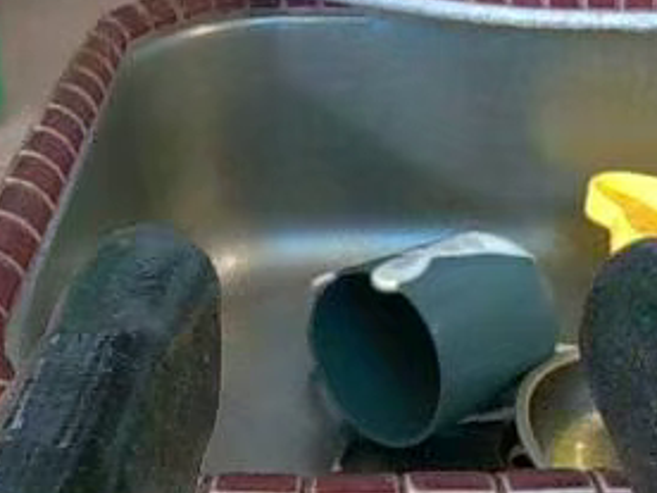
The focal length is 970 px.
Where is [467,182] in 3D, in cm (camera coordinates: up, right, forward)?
(3.6, 7.8, 53.1)

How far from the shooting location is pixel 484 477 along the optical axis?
0.657 feet

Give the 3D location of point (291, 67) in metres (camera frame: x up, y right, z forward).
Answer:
(0.092, -0.019, 0.490)

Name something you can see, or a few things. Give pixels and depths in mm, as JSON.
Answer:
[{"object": "dark teal cup", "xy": [422, 339], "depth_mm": 419}]

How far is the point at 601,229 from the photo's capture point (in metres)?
0.53

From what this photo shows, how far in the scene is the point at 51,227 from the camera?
0.994 ft

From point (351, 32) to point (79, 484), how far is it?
1.436ft

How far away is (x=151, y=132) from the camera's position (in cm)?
44.0

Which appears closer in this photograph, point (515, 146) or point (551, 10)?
point (551, 10)

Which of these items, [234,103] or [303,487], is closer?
[303,487]

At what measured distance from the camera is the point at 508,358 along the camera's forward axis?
0.42 m

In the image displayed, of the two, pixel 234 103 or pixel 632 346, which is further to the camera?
pixel 234 103

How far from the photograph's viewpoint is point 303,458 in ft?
1.41

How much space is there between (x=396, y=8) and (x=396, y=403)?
194mm

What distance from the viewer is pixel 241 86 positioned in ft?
1.58

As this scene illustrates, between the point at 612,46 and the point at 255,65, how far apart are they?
184mm

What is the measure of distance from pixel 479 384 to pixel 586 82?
0.603 feet

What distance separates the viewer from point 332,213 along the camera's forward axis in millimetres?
526
